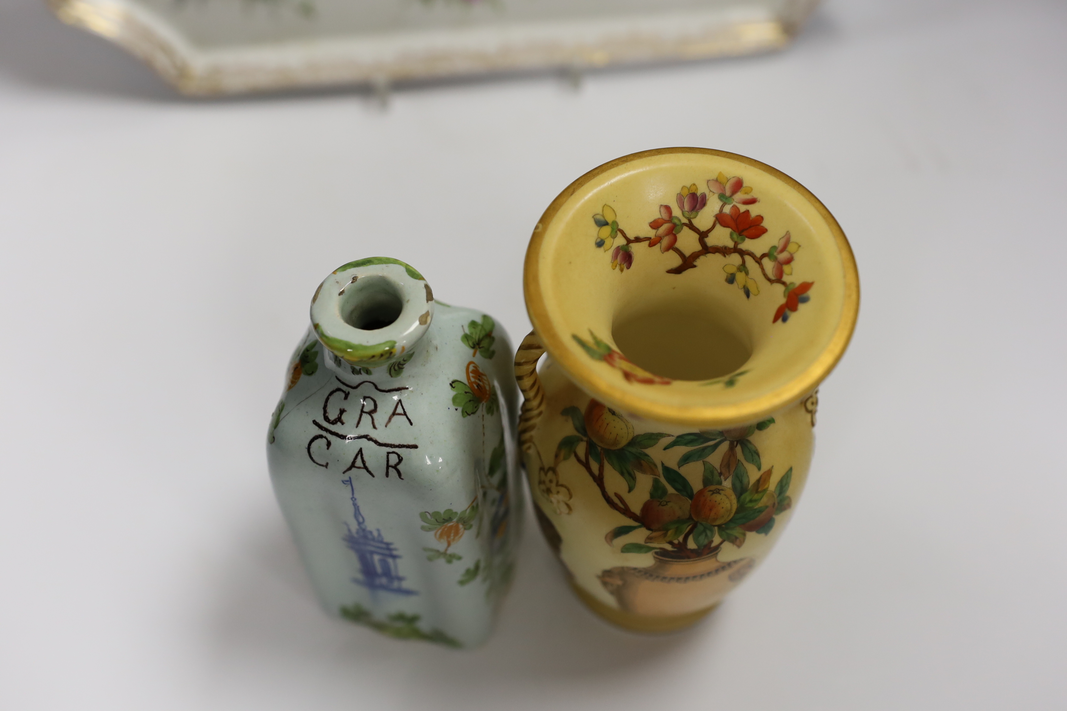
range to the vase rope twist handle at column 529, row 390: 35.5 centimetres
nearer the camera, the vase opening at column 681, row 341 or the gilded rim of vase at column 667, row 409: the gilded rim of vase
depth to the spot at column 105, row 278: 51.9 centimetres
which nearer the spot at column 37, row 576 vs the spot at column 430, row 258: the spot at column 37, row 576
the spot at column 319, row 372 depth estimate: 35.0 centimetres
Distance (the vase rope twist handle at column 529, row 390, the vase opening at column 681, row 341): 6.1 centimetres
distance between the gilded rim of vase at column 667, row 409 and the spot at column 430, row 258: 22.9 centimetres
